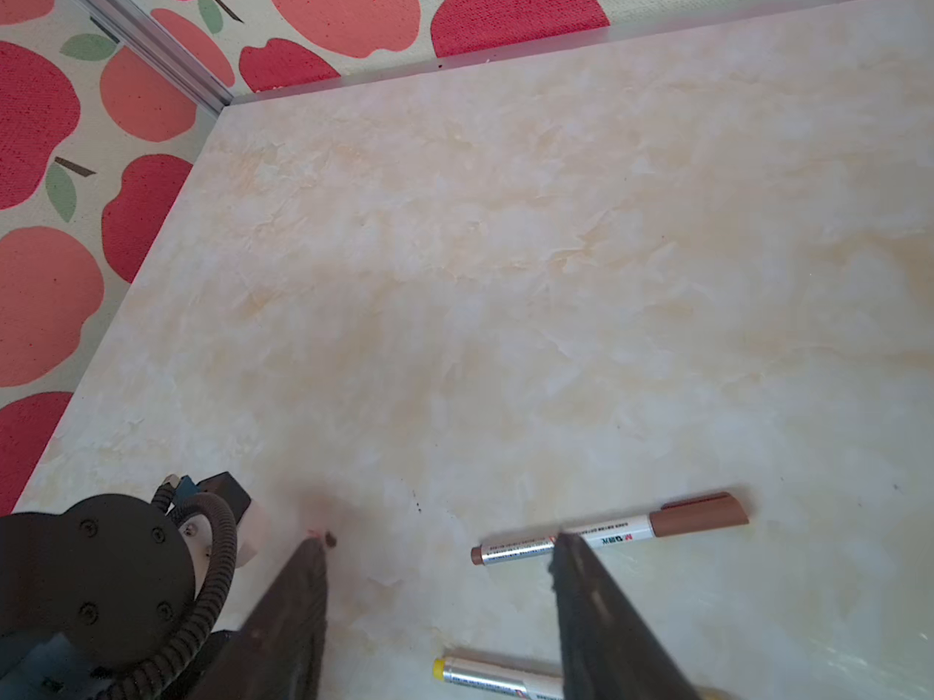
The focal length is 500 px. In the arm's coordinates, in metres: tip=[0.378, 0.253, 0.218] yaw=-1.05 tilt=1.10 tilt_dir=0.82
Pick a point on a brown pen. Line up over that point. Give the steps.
Brown pen: at (613, 531)
Spot straight below the gripper: (638, 587)
Gap right in the picture ≈ -0.006 m
Gap up in the picture ≈ 0.023 m
Picture right, in the arm's axes = (cos(yaw), sin(yaw)) = (cos(-1.05), sin(-1.05)) = (0.498, -0.867)
Picture up, in the arm's axes = (-sin(yaw), cos(yaw)) = (0.867, 0.498)
Move = gap right × picture right + gap up × picture up = -0.006 × (0.498, -0.867) + 0.023 × (0.867, 0.498) = (0.017, 0.017) m
Goal = tip + move = (0.378, 0.253) + (0.017, 0.017) = (0.395, 0.270) m
Length of the move = √(0.017² + 0.017²) = 0.024 m
Lined up already (within 0.02 m)? 0.024 ≥ 0.02, so no
